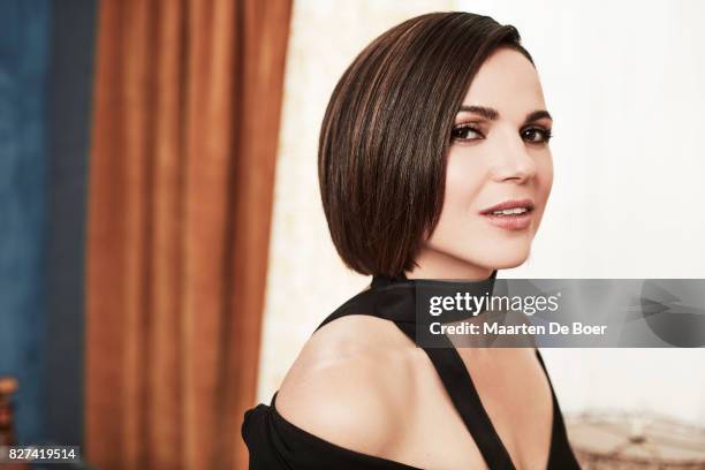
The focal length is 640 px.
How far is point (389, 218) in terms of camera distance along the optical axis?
0.80 metres

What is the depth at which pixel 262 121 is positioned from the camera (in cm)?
166

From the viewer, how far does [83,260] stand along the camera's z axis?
228 centimetres

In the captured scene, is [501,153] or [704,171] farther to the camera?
[704,171]

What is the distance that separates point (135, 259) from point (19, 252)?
55 centimetres

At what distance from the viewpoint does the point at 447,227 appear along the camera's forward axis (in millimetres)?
788

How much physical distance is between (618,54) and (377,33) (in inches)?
16.3

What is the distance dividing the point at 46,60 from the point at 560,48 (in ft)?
6.15

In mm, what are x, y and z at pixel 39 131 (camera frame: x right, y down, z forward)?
(-1086, -358, 2225)

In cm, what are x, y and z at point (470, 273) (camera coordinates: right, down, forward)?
(15, 5, 84)

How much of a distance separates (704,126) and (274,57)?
3.29ft

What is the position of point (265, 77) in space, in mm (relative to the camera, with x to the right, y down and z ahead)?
(-222, -401, 1635)

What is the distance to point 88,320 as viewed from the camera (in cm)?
208

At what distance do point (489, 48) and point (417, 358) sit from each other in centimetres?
38

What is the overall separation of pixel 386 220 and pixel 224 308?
1.11 metres

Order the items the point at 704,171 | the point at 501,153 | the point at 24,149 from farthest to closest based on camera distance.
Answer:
the point at 24,149, the point at 704,171, the point at 501,153

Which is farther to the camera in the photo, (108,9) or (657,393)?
(108,9)

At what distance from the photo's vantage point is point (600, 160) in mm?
1020

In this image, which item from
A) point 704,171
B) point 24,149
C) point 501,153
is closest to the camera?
point 501,153

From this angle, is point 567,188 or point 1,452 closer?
point 567,188

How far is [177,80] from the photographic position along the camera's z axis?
6.13 feet

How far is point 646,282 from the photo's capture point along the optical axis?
40.3 inches

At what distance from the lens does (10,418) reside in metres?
1.86
